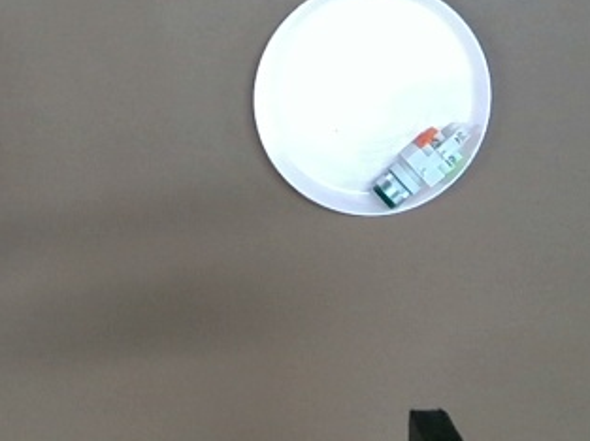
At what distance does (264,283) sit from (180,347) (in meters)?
0.093

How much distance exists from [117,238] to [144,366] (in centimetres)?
11.6

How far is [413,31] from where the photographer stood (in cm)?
57.0

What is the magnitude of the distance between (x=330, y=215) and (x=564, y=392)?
24.9 centimetres

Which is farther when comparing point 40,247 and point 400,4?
point 40,247

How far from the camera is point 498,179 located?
1.979 feet

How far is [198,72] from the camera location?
0.582 metres

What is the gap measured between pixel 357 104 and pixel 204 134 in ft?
0.414

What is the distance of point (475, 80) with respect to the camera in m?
0.577

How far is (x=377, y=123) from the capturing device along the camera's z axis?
58.7 centimetres

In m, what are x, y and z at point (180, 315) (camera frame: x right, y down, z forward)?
(-0.099, 0.080, 0.628)

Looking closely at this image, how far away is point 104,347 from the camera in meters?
0.634

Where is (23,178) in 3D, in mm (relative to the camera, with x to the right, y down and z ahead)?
(-229, -36, 600)

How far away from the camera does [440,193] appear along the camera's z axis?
604 mm

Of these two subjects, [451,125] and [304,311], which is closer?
[451,125]

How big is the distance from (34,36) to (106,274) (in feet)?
0.681

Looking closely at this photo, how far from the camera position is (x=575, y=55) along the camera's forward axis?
58.2 centimetres

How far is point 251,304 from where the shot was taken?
0.625 metres

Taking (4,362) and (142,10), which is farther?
(4,362)

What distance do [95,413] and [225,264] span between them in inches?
7.09

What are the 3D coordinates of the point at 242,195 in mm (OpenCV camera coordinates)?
(-44, -22, 605)
